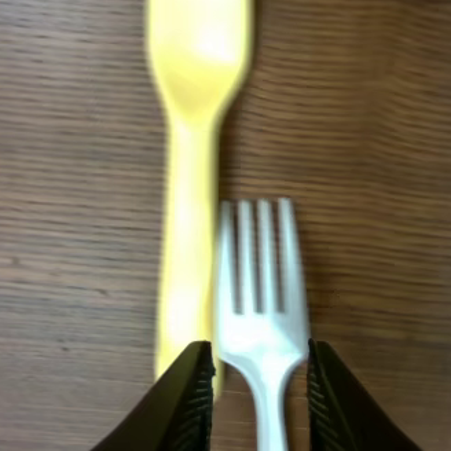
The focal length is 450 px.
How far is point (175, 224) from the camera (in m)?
0.127
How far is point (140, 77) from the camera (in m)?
0.120
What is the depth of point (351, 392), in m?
0.070
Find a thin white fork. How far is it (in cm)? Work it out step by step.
Location: (260, 326)
Opposite edges: (216, 329), (306, 322)
Apparent span = √((306 − 216)² + (329 − 322)²) = 90 px
True span ≈ 2.7 cm
Depth = focal length × true span / apparent span = 450 × 2.7 / 90 = 13.5 cm
